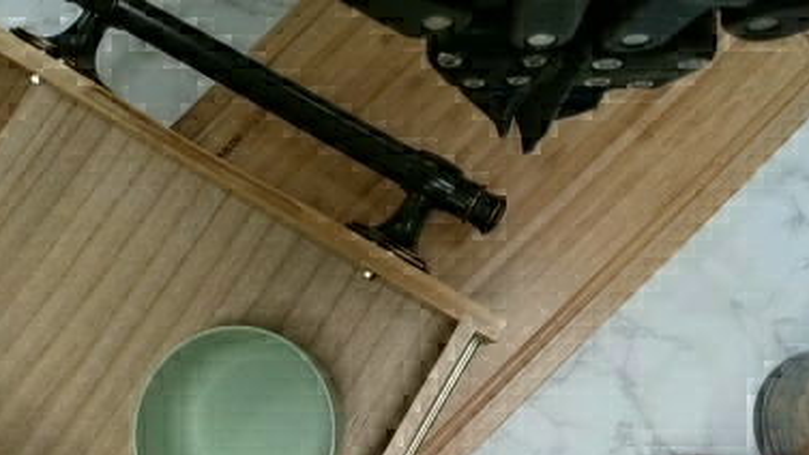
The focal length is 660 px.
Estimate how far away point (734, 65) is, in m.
0.435
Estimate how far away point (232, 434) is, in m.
0.402
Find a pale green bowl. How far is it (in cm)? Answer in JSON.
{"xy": [232, 423], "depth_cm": 40.3}
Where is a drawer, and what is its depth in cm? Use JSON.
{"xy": [84, 247], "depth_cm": 43.0}
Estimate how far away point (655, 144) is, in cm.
43.1
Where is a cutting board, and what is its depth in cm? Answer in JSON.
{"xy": [621, 183], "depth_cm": 43.0}
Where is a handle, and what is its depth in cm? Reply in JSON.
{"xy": [297, 106], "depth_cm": 37.4}
